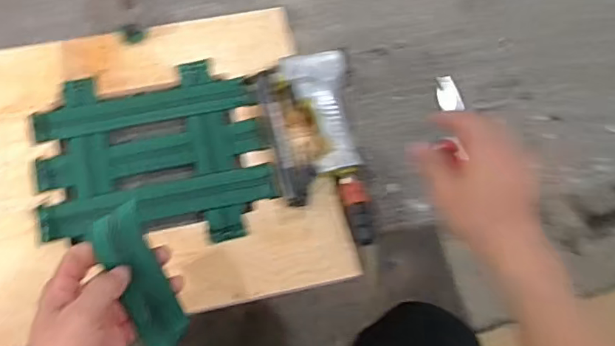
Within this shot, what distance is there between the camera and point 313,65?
664 mm

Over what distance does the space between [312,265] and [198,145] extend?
0.679ft

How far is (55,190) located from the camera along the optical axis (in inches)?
23.10

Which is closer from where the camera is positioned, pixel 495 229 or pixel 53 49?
pixel 495 229

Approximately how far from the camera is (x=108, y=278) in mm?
404

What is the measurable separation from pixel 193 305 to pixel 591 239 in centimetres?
113.4

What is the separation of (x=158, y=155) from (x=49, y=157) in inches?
5.31

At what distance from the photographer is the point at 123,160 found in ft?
2.05

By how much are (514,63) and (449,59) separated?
0.294 feet

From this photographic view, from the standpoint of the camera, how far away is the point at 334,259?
2.010 ft

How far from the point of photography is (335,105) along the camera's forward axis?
2.225 ft

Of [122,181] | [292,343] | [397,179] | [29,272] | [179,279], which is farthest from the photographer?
[292,343]

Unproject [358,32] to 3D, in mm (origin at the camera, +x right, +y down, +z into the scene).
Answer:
(70, -203, 770)

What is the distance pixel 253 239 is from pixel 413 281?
60.0 centimetres

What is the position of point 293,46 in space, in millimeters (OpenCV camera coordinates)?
(-22, -177, 727)

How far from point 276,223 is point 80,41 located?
0.37 metres

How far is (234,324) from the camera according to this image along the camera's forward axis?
3.491ft

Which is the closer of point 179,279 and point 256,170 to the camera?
point 179,279

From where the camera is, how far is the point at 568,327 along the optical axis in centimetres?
47.2

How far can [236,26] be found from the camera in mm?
728

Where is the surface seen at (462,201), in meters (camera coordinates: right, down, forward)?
(0.140, 0.026, 0.514)

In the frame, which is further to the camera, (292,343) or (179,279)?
(292,343)

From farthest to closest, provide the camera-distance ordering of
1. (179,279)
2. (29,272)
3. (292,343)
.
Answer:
(292,343) > (29,272) > (179,279)
